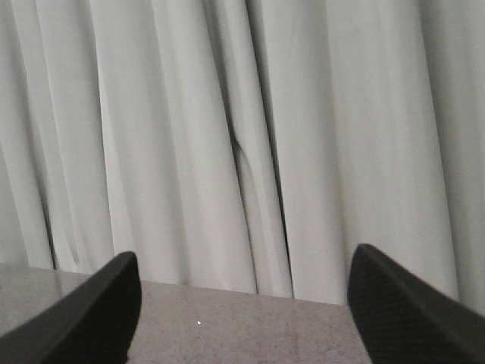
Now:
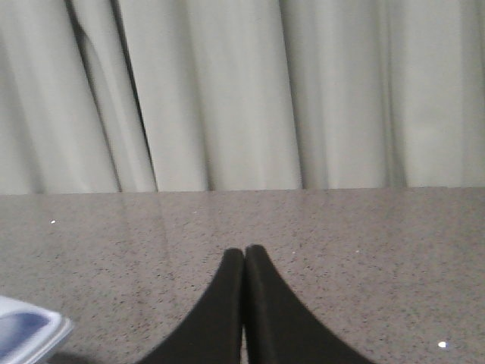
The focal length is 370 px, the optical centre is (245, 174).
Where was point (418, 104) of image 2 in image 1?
out of view
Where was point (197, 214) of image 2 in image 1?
[339, 339]
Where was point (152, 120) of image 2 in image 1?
[294, 228]
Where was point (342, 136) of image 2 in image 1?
out of view
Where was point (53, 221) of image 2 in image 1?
[199, 322]
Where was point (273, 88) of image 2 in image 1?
[427, 207]
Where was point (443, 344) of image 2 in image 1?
out of view
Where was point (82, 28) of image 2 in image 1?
[240, 144]
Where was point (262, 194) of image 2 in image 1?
hidden
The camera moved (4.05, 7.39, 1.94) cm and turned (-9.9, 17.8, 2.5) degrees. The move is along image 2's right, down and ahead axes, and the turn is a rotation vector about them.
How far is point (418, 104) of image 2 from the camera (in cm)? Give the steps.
In image 1: out of view, so can't triangulate
Depth ≈ 55.7 cm
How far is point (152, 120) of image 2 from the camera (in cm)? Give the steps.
In image 1: (294, 228)
Lens distortion: small
Corrected for the turn = (294, 228) rotated by (9.9, -17.8, -2.5) degrees = (179, 164)
Shift in y = 164 - 120 = 44 px
Pixels from centre = 164 - 174 = -10 px
Depth = (focal length * move down - pixels from centre * move ahead) / shift = (370 * 7.39 - (-10) * 1.94) / 44 = (2734.3 - (-19.4)) / 44 = 2753.7 / 44 = 62.6 cm
